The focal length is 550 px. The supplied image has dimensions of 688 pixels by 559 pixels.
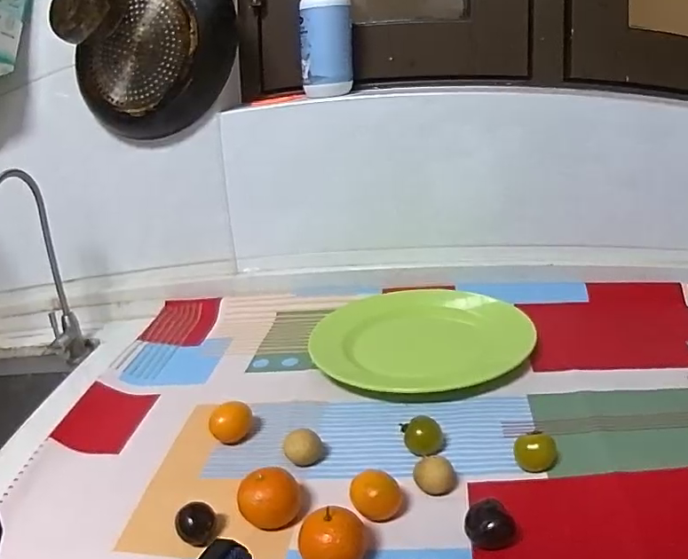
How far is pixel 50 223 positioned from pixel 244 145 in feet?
1.073

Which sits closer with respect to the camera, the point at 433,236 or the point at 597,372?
the point at 597,372

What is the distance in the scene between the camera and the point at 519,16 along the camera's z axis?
1.963 feet

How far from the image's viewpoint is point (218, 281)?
69.5 centimetres

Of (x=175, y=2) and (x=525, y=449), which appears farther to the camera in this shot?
(x=175, y=2)

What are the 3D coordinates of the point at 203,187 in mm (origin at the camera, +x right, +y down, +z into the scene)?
(-179, -118, 668)

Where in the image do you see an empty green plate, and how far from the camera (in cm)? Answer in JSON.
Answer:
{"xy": [421, 343], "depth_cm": 53.4}

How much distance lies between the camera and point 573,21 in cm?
58.4

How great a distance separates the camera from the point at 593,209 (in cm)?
59.8

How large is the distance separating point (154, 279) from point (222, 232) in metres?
0.120

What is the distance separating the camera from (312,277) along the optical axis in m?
0.669

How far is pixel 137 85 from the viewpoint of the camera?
23.25 inches

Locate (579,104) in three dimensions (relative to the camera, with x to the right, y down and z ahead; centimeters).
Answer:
(25.3, -21.0, 56.1)

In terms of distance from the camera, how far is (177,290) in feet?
2.318

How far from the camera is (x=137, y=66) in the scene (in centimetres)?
58.1

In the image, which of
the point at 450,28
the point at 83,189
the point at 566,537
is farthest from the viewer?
the point at 83,189

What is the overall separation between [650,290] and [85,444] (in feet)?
2.066

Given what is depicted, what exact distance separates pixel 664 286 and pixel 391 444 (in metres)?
0.419
